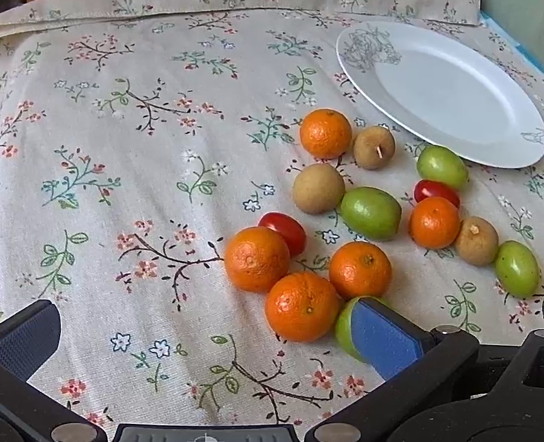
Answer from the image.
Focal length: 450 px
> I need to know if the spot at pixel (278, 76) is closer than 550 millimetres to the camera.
yep
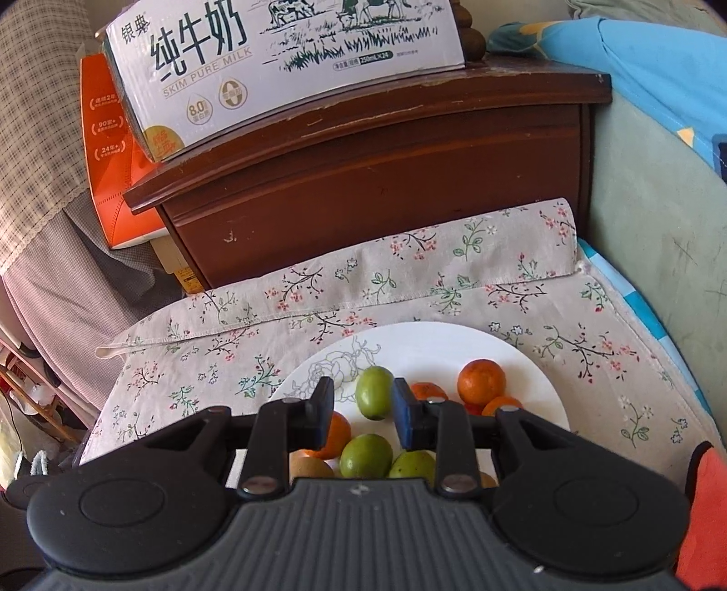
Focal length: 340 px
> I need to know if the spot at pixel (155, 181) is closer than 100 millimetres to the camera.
nope
